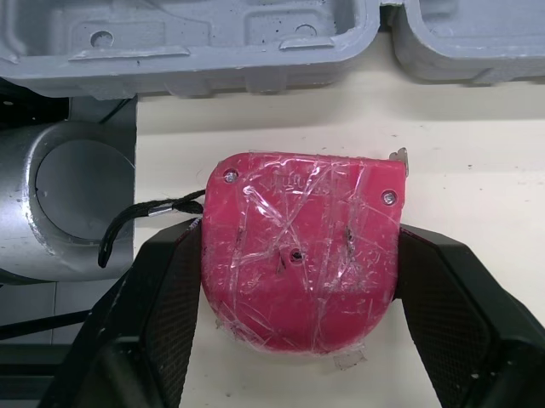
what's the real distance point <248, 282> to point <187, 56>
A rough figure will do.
7 cm
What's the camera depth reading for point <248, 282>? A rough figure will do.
9 cm
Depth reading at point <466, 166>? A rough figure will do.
11 cm
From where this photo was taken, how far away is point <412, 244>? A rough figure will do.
8 cm
